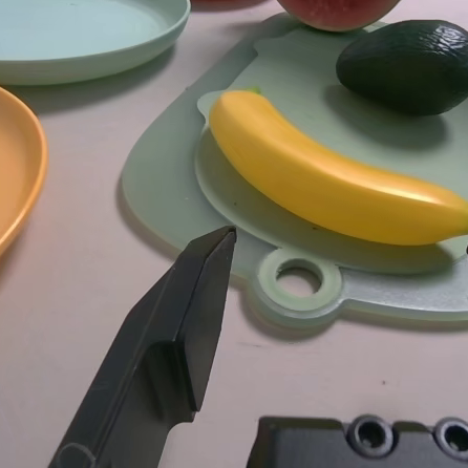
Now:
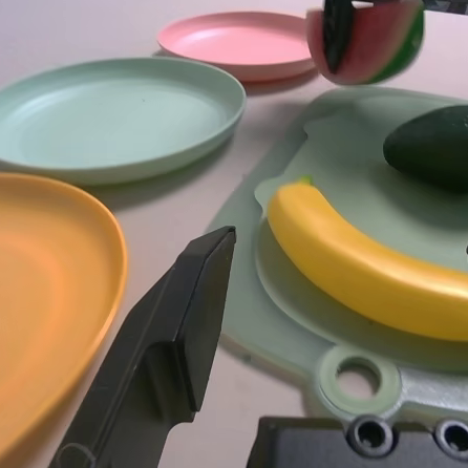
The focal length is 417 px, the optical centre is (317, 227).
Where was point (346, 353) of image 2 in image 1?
[288, 256]
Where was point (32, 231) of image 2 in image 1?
out of view
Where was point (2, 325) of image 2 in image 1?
out of view
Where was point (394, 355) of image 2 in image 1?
[337, 258]
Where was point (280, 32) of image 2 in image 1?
out of view
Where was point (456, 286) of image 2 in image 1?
[403, 188]
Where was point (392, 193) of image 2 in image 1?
[343, 112]
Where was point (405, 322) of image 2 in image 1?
[349, 225]
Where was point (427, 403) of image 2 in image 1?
[368, 302]
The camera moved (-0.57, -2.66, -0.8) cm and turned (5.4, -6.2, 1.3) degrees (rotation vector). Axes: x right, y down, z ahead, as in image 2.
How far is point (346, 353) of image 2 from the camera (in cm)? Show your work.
Same point in image 1: (288, 256)
Lens distortion: small
Corrected for the turn = (288, 256) rotated by (-5.4, 6.2, -1.3) degrees = (334, 296)
Disparity in y = 296 − 353 = -57 px
Pixels from centre = 296 − 227 = 69 px
Depth = (focal length × move down − pixels from centre × move ahead) ÷ disparity = (417 × (-2.66) − 69 × (-0.8)) ÷ (-57) = (-1109.22 − (-55.2)) ÷ (-57) = -1054.02 ÷ (-57) = 18.5 cm
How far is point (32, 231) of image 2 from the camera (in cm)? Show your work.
Same point in image 1: out of view, so can't triangulate
Estimated depth ≈ 22.8 cm
